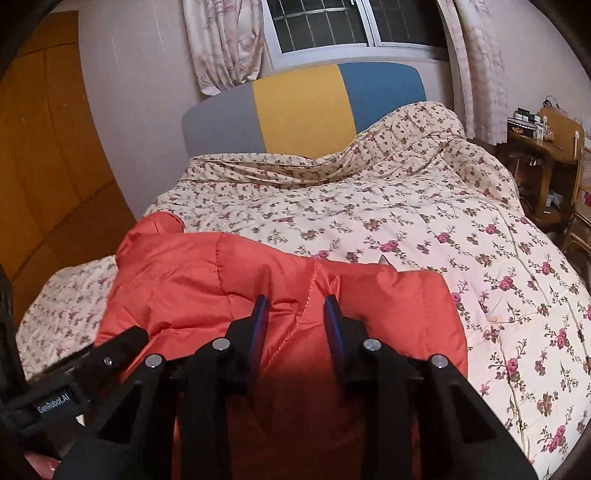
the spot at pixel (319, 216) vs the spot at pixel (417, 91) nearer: the spot at pixel (319, 216)
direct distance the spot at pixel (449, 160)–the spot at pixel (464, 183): 0.136 m
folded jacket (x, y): (288, 295)
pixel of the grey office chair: no grey office chair in this image
